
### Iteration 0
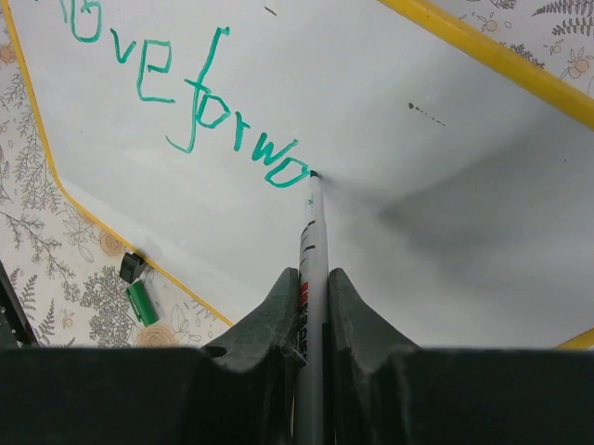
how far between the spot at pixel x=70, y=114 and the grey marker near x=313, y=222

212 millimeters

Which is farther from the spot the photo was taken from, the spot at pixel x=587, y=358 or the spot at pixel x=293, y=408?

The spot at pixel x=293, y=408

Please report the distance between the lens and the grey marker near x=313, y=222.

152 millimeters


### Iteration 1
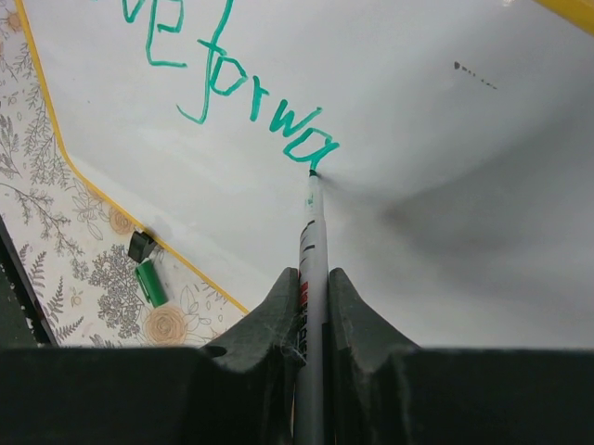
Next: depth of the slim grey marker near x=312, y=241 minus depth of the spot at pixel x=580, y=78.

44 millimeters

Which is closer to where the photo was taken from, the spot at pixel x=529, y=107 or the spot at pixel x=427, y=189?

The spot at pixel x=529, y=107

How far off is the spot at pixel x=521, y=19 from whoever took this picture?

102 millimeters


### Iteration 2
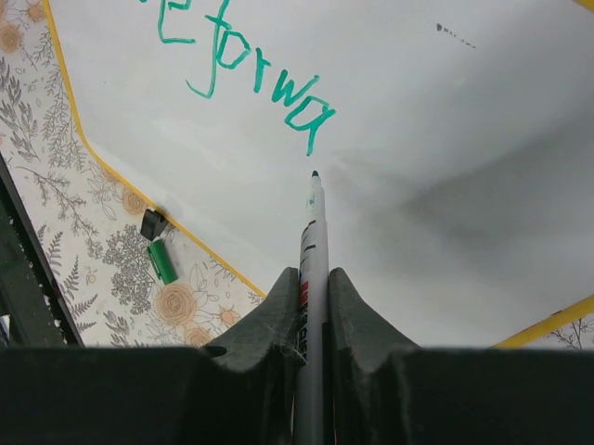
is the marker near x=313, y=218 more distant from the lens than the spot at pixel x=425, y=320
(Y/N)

N

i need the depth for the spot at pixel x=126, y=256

393 millimeters

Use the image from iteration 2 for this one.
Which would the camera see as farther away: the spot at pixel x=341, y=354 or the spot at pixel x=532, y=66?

The spot at pixel x=532, y=66

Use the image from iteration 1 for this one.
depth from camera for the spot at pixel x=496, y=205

139 millimeters

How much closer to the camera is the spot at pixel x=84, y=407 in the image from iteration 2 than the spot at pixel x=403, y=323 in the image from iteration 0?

178 millimeters

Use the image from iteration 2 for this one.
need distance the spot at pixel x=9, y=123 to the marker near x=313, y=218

410 millimeters

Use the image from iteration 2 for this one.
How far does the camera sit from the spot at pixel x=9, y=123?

419 millimeters

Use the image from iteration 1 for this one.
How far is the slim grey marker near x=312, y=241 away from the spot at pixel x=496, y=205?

67 millimeters

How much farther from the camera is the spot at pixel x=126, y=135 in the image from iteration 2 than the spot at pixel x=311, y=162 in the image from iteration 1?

127 millimeters

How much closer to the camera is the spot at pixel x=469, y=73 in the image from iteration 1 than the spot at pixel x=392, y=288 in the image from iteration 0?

81 millimeters

